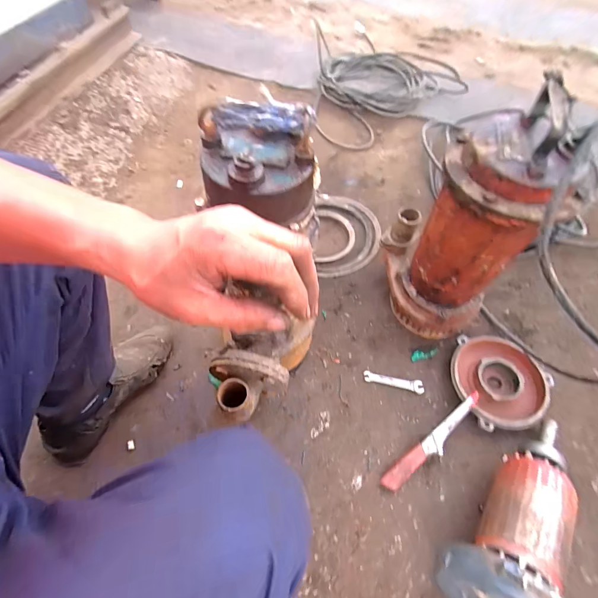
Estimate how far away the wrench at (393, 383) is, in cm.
70.1
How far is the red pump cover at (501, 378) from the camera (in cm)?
68.6
